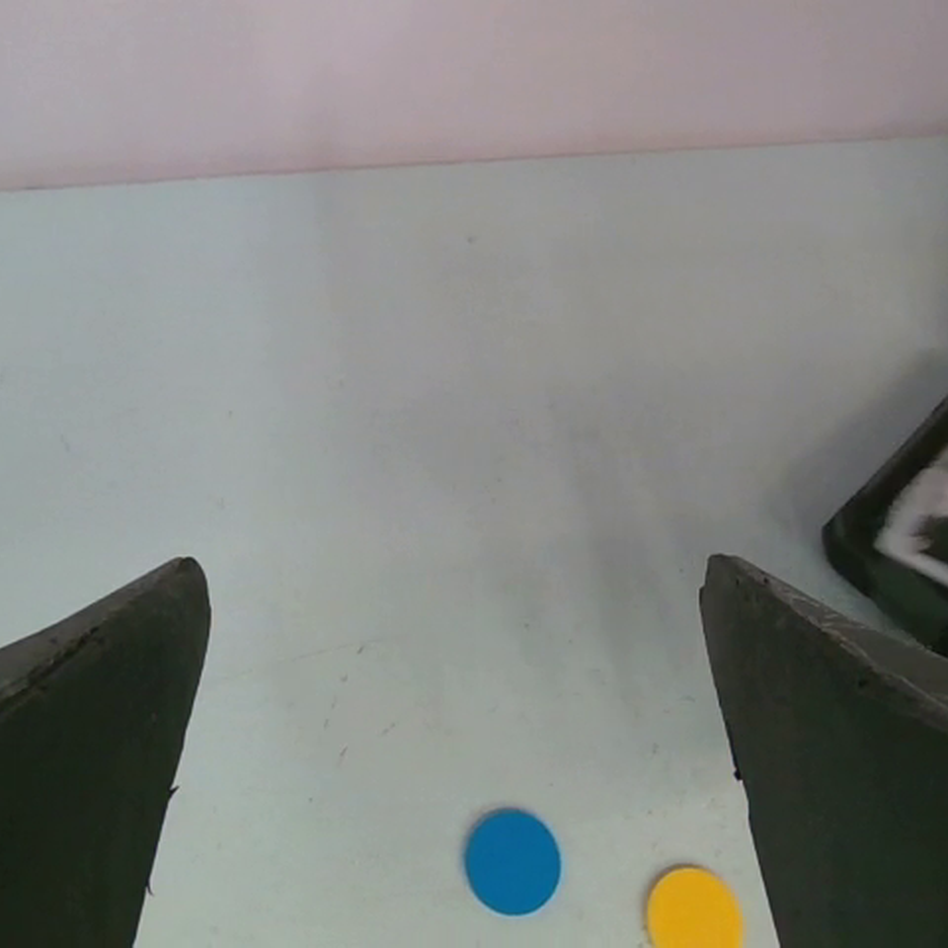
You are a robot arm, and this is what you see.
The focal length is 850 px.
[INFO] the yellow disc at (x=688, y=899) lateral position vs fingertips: 11.9 cm right.
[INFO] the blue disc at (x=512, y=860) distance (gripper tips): 34.4 cm.
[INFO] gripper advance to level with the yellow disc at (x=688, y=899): 2.9 cm.
